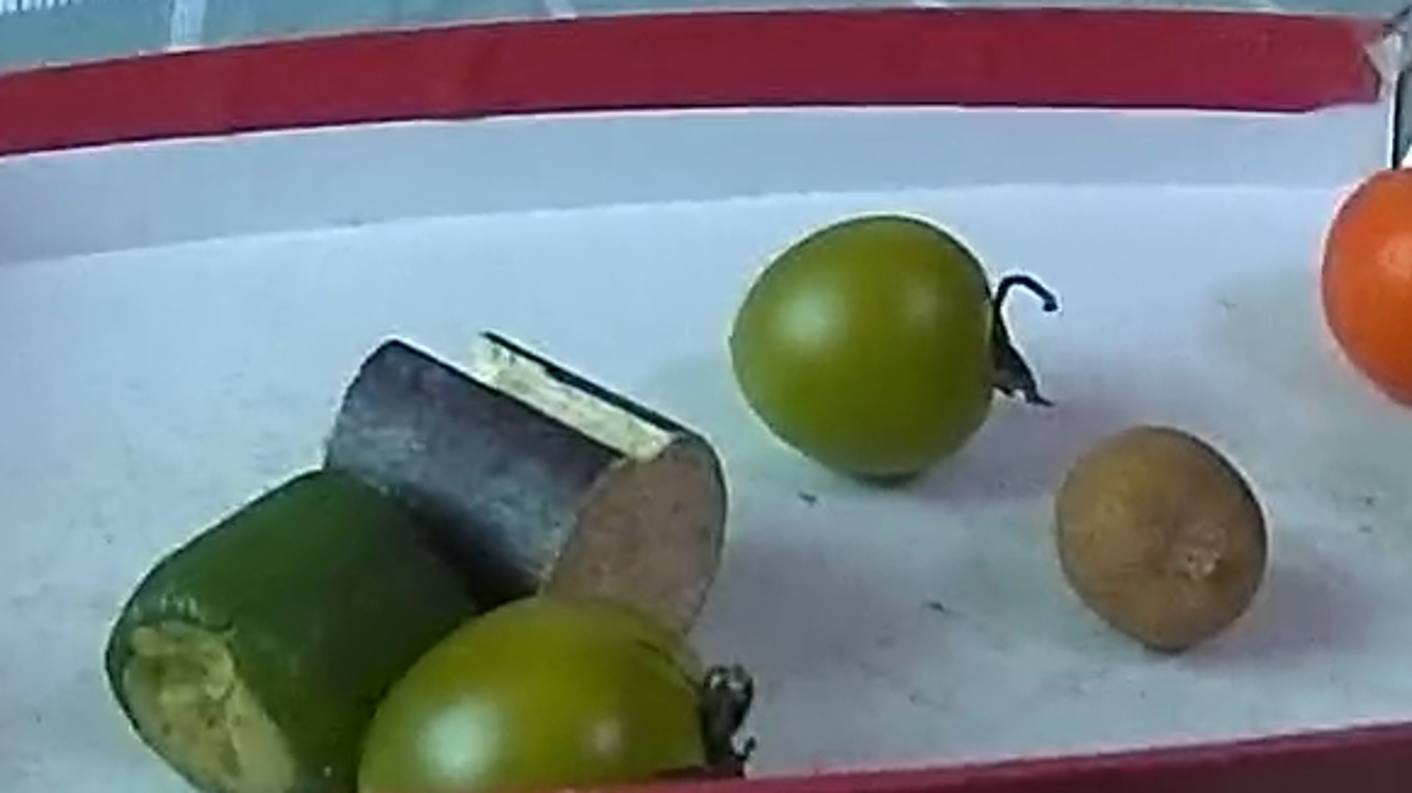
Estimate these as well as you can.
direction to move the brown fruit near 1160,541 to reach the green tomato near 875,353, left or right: left
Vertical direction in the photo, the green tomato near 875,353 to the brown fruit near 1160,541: down.
